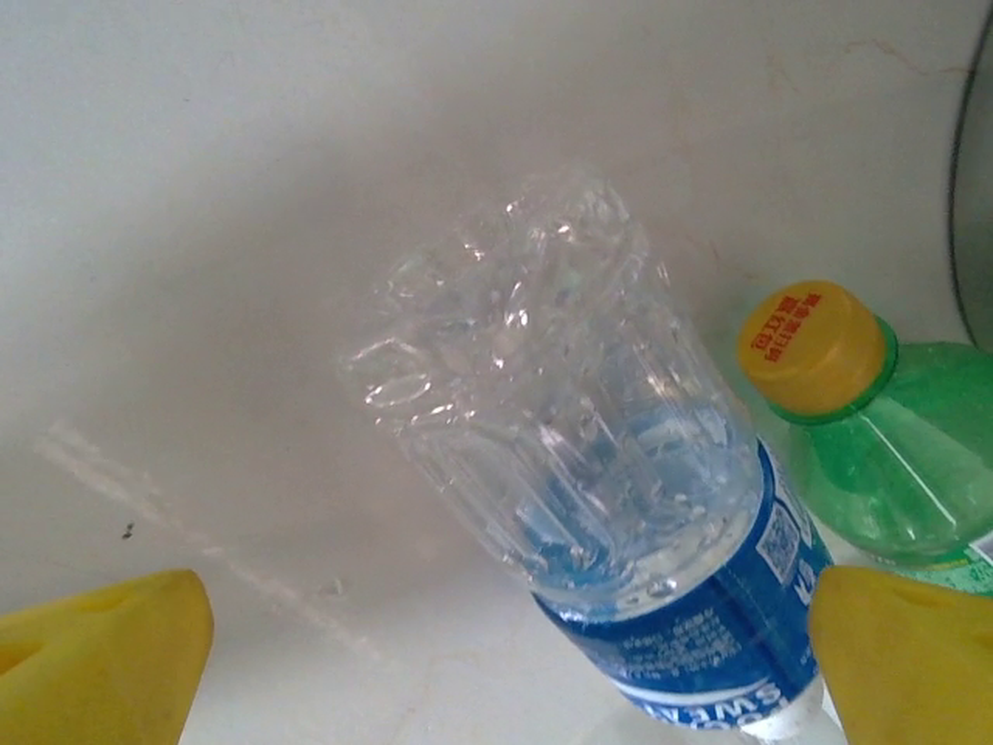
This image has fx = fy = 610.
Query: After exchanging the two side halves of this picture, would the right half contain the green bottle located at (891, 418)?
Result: No.
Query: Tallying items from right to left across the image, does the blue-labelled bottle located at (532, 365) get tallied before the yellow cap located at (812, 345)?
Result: No.
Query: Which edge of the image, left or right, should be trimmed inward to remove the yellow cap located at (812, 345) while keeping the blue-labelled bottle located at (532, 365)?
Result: Right.
